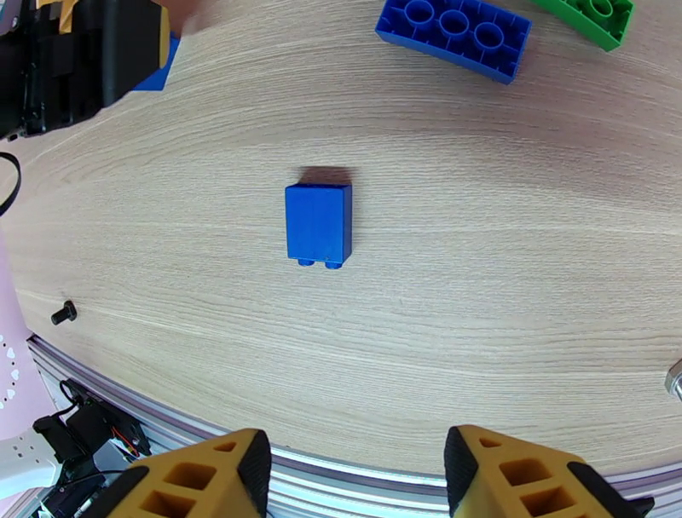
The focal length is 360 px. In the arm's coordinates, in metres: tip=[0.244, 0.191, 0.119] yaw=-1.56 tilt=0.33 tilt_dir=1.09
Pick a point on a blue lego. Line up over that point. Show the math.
Blue lego: at (318, 209)
Spot straight below the gripper: (416, 295)
Offset right in the picture ≈ -0.047 m
Offset up in the picture ≈ 0.048 m
Picture right, in the arm's axes = (cos(yaw), sin(yaw)) = (cos(-1.56), sin(-1.56)) = (0.011, -1.000)
Picture up, in the arm's axes = (-sin(yaw), cos(yaw)) = (1.000, 0.011)
Move = offset right × picture right + offset up × picture up = -0.047 × (0.011, -1.000) + 0.048 × (1.000, 0.011) = (0.047, 0.048) m
Target = tip + move = (0.244, 0.191) + (0.047, 0.048) = (0.291, 0.239) m
Length of the move = √(0.047² + 0.048²) = 0.067 m
Already lined up (within 0.02 m)? 0.067 ≥ 0.02, so no
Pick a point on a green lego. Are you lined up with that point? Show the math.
Green lego: at (602, 20)
Spot straight below the gripper: (416, 295)
Offset right in the picture ≈ 0.093 m
Offset up in the picture ≈ 0.150 m
Picture right, in the arm's axes = (cos(yaw), sin(yaw)) = (cos(-1.56), sin(-1.56)) = (0.011, -1.000)
Picture up, in the arm's axes = (-sin(yaw), cos(yaw)) = (1.000, 0.011)
Move = offset right × picture right + offset up × picture up = 0.093 × (0.011, -1.000) + 0.150 × (1.000, 0.011) = (0.151, -0.091) m
Target = tip + move = (0.244, 0.191) + (0.151, -0.091) = (0.395, 0.100) m
Length of the move = √(0.151² + (-0.091)²) = 0.176 m
Lined up (within 0.02 m)? 0.176 ≥ 0.02, so no
